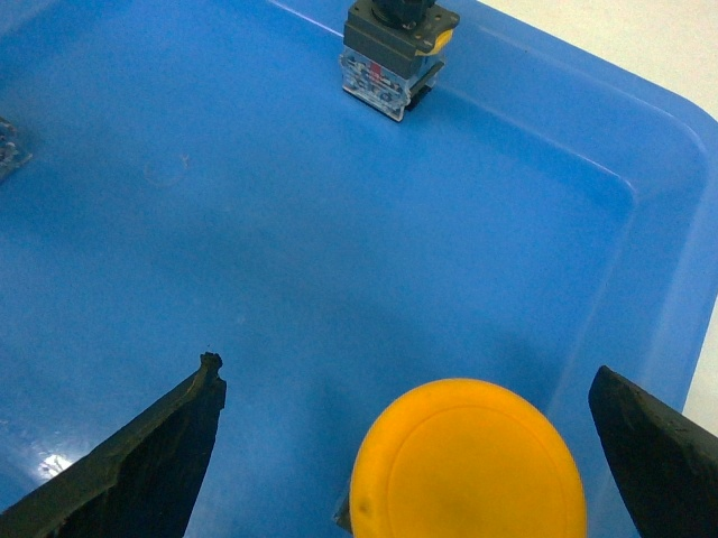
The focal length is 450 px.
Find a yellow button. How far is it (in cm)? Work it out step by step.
Position in the image: (467, 462)
Endpoints: (356, 458), (572, 458)
Apparent span = 572 - 356 = 216 px
Actual span ~ 3.7 cm
Distance = focal length * actual span / apparent span = 450 * 3.7 / 216 = 7.7 cm
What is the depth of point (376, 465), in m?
0.07
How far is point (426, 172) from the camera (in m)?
0.19
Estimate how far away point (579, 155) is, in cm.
19.8
